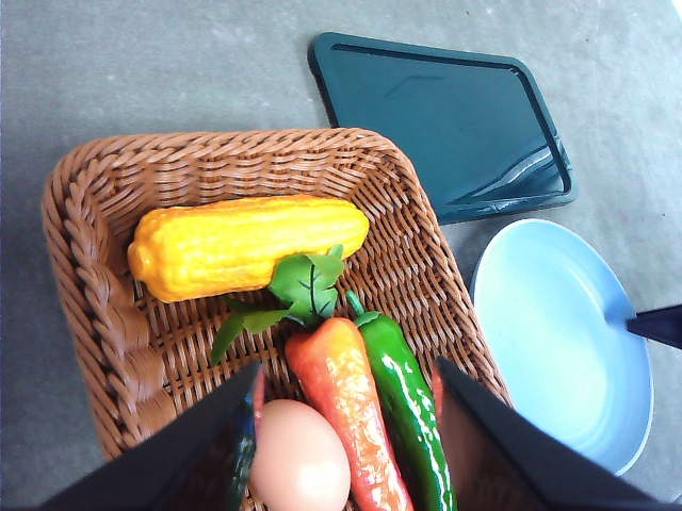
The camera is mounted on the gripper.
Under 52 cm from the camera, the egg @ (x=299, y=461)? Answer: yep
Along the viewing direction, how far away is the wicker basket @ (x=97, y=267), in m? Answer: about 0.193 m
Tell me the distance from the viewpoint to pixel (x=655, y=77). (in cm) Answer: about 73.0 cm
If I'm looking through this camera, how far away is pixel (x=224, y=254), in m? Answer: about 0.222 m
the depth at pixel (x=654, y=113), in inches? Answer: about 26.8 in
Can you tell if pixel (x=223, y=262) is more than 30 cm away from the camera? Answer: nope
